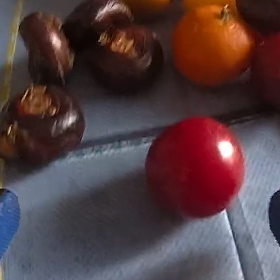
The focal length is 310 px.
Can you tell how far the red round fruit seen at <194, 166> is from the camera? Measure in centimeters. around 10.6 centimeters
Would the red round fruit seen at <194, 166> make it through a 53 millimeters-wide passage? yes
